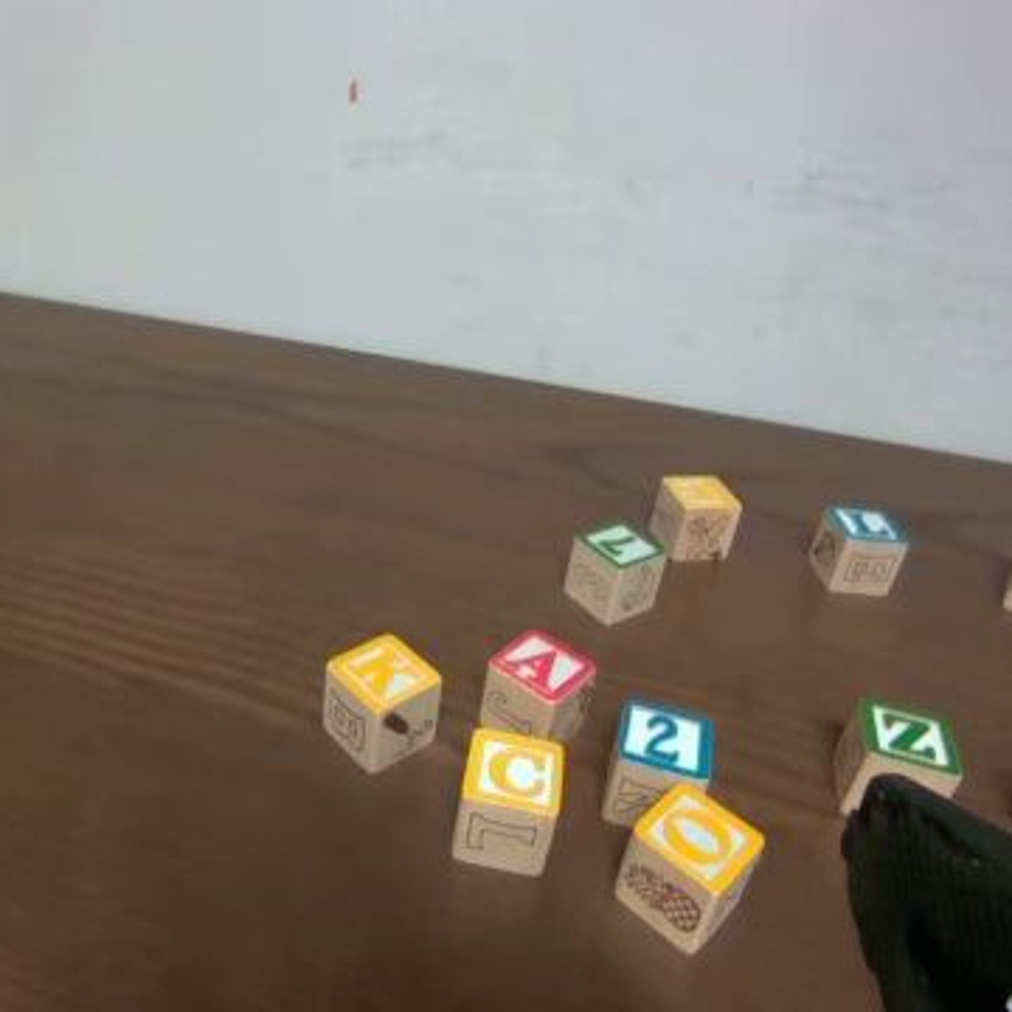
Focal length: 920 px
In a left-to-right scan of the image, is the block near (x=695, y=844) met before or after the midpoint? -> after
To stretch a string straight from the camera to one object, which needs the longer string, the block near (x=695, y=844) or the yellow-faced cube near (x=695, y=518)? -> the yellow-faced cube
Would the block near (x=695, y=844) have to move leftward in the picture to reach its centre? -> yes
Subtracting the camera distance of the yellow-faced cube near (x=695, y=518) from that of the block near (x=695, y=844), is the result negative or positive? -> negative
